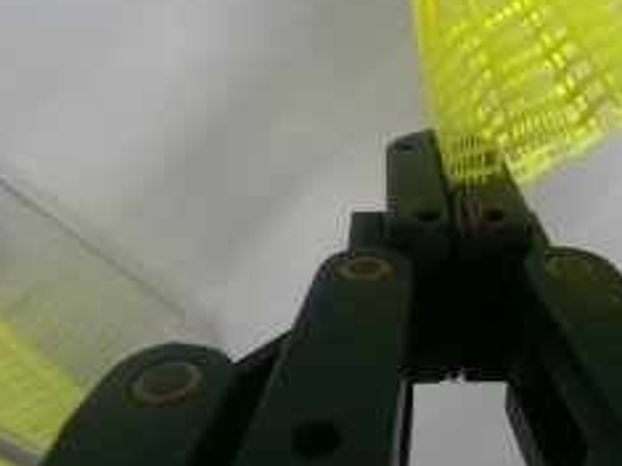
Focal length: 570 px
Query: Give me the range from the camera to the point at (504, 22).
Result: approximately 0.084 metres
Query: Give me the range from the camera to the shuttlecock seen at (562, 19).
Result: approximately 0.080 metres
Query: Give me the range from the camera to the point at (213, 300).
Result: approximately 0.165 metres
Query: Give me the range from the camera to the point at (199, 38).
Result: approximately 0.148 metres
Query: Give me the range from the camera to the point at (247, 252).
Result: approximately 0.162 metres
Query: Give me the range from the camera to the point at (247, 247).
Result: approximately 0.162 metres
